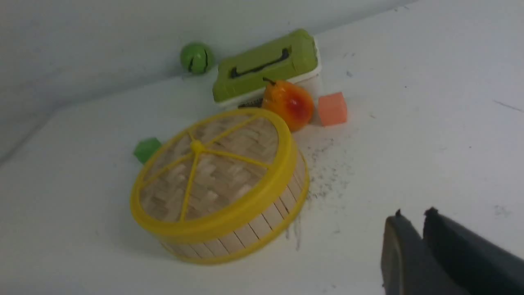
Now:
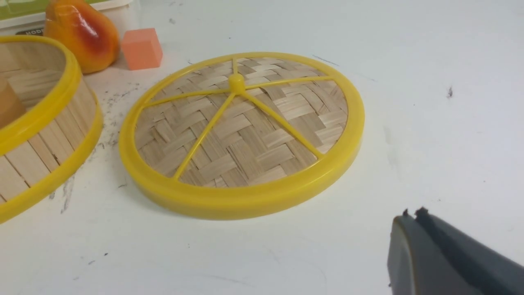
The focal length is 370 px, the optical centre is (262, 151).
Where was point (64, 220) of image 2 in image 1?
[298, 256]
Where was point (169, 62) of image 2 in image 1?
[354, 117]
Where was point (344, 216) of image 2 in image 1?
out of view
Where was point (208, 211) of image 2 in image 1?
hidden
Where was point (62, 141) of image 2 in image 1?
[291, 198]
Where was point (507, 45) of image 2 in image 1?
out of view
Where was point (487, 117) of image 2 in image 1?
out of view
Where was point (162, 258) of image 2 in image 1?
out of view
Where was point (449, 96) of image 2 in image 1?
out of view
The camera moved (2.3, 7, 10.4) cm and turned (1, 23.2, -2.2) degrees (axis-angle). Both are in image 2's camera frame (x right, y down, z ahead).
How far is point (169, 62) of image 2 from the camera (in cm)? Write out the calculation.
In image 1: (354, 117)
Lens distortion: small
Without the rotation = (354, 117) rotated by (-1, -23.2, 2.2) degrees = (203, 125)
Parallax in y = 125 - 62 = 63 px
Pixels from centre = 125 - 151 = -26 px
Depth = (focal length * move down - pixels from centre * move ahead) / parallax = (370 * 7 - (-26) * 10.4) / 63 = (2590 - (-270.4)) / 63 = 2860.4 / 63 = 45.4 cm
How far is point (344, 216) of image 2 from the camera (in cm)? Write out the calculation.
In image 1: out of view, so can't triangulate
Estimated depth ≈ 26.5 cm
